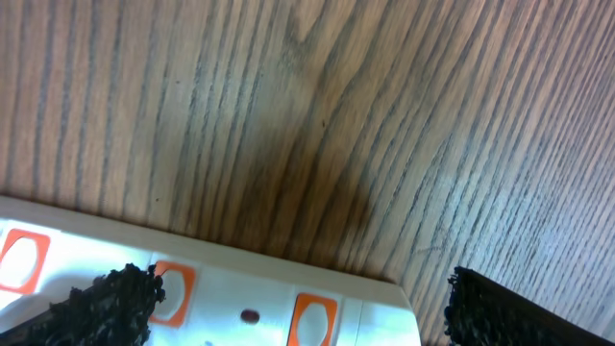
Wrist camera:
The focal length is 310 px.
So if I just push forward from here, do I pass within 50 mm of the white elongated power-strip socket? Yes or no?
Yes.
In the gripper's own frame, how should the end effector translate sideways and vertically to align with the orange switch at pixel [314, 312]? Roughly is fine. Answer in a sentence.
Move the gripper 4 mm right and 24 mm down.
